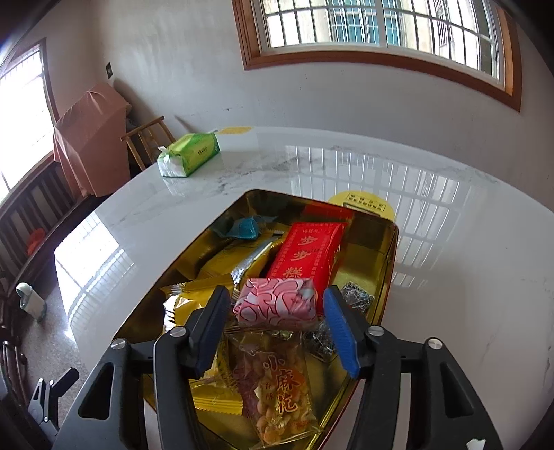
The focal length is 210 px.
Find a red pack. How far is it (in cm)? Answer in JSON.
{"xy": [308, 252], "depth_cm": 18.7}
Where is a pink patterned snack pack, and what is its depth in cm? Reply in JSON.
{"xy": [277, 303], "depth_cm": 12.2}
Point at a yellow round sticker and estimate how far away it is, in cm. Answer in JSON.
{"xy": [366, 205], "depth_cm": 28.5}
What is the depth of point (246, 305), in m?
0.125
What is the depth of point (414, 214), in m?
0.260
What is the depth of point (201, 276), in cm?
20.5
